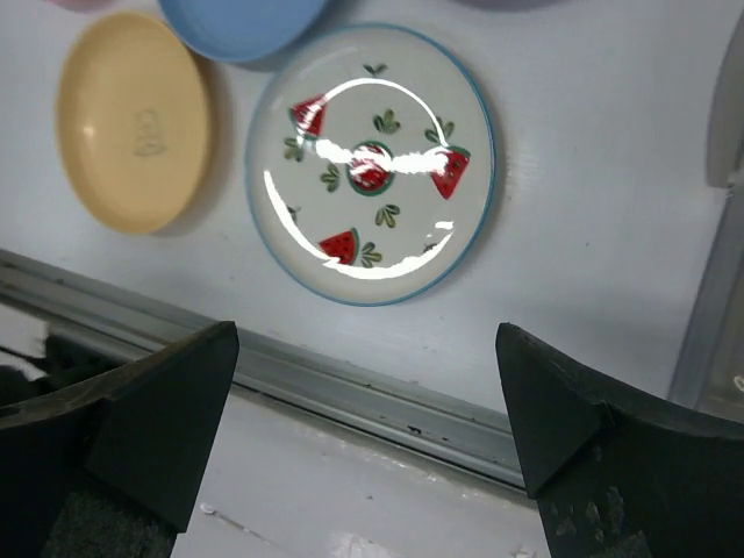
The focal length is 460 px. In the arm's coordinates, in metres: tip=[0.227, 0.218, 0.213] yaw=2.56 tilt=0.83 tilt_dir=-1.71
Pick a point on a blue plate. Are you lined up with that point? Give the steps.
Blue plate: at (226, 29)
Spot straight below the gripper: (493, 266)
Error right in the picture ≈ -0.227 m
Error up in the picture ≈ 0.193 m
Picture right, in the arm's axes = (cos(yaw), sin(yaw)) = (cos(2.56), sin(2.56)) = (-0.836, 0.549)
Picture up, in the arm's axes = (-sin(yaw), cos(yaw)) = (-0.549, -0.836)
Move = error right * picture right + error up * picture up = -0.227 * (-0.836, 0.549) + 0.193 * (-0.549, -0.836) = (0.084, -0.286) m
Goal = tip + move = (0.227, 0.218) + (0.084, -0.286) = (0.311, -0.068) m
Distance to move = sqrt(0.084^2 + (-0.286)^2) = 0.298 m
Lined up (within 0.02 m)? 0.298 >= 0.02, so no
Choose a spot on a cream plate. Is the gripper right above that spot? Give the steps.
Cream plate: at (370, 151)
Spot straight below the gripper: (493, 266)
Error right in the picture ≈ -0.097 m
Error up in the picture ≈ 0.085 m
Picture right, in the arm's axes = (cos(yaw), sin(yaw)) = (cos(2.56), sin(2.56)) = (-0.836, 0.549)
Picture up, in the arm's axes = (-sin(yaw), cos(yaw)) = (-0.549, -0.836)
Move = error right * picture right + error up * picture up = -0.097 * (-0.836, 0.549) + 0.085 * (-0.549, -0.836) = (0.034, -0.124) m
Goal = tip + move = (0.227, 0.218) + (0.034, -0.124) = (0.261, 0.094) m
Distance to move = sqrt(0.034^2 + (-0.124)^2) = 0.129 m
Lined up (within 0.02 m)? 0.129 >= 0.02, so no
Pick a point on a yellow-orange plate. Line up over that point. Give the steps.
Yellow-orange plate: at (133, 101)
Spot straight below the gripper: (493, 266)
Error right in the picture ≈ -0.349 m
Error up in the picture ≈ 0.146 m
Picture right, in the arm's axes = (cos(yaw), sin(yaw)) = (cos(2.56), sin(2.56)) = (-0.836, 0.549)
Picture up, in the arm's axes = (-sin(yaw), cos(yaw)) = (-0.549, -0.836)
Move = error right * picture right + error up * picture up = -0.349 * (-0.836, 0.549) + 0.146 * (-0.549, -0.836) = (0.212, -0.314) m
Goal = tip + move = (0.227, 0.218) + (0.212, -0.314) = (0.439, -0.096) m
Distance to move = sqrt(0.212^2 + (-0.314)^2) = 0.379 m
Lined up to begin with (within 0.02 m)? 0.379 >= 0.02, so no
